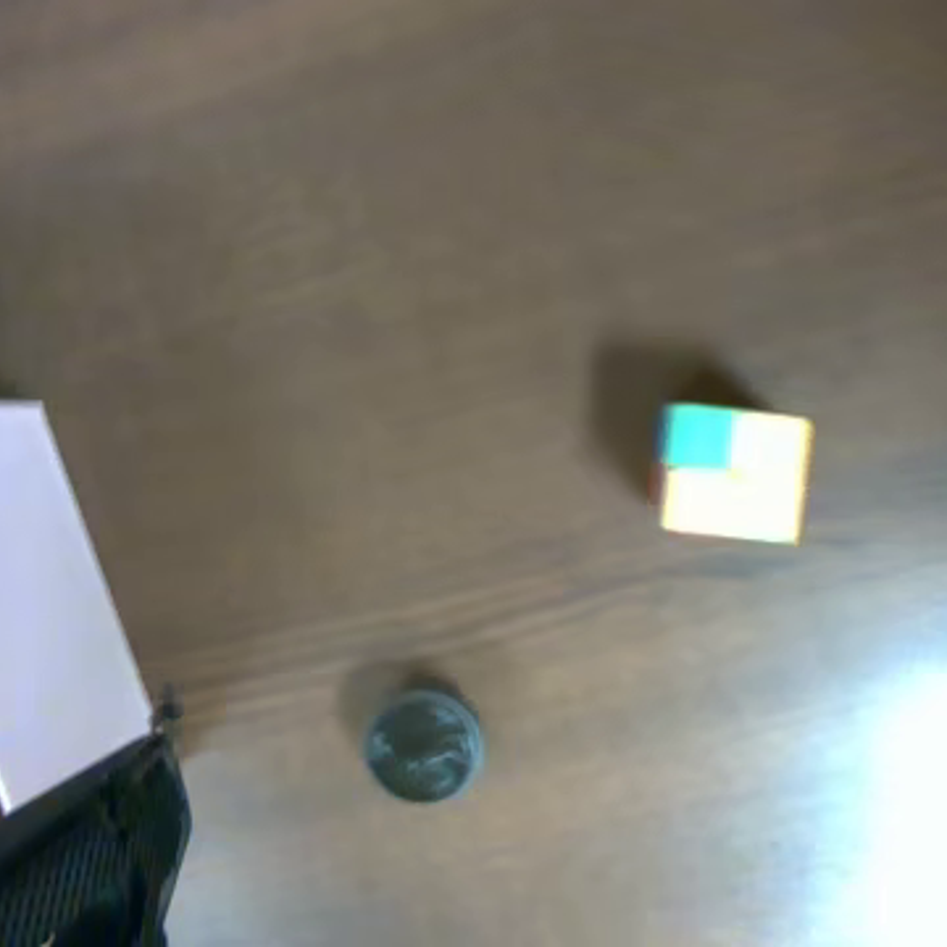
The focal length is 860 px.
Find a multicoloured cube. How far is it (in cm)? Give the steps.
Pixel: (735, 451)
Endpoints: (661, 465), (805, 481)
Apparent size = sqrt((805 - 661)^2 + (481 - 465)^2) = 145 px
Real size ≈ 5.7 cm
Distance from the camera = focal length * real size / apparent size = 860 * 5.7 / 145 = 33.8 cm
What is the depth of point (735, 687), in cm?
39.4
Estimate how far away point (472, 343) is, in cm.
38.2
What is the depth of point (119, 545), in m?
0.391
